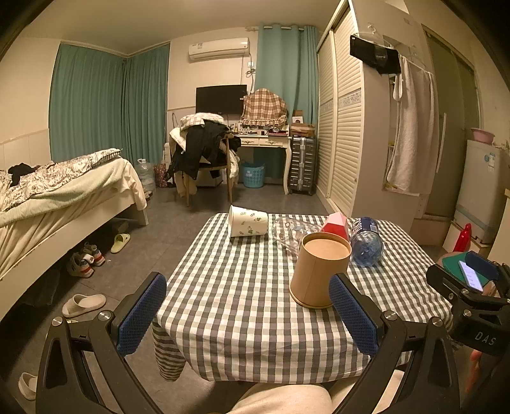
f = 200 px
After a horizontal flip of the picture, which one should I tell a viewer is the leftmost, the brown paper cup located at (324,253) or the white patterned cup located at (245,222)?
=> the brown paper cup
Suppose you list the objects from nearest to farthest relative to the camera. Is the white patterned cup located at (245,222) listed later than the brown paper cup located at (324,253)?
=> yes
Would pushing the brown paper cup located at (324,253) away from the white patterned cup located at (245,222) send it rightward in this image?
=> yes
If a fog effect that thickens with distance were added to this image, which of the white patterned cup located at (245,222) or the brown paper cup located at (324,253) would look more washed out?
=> the white patterned cup
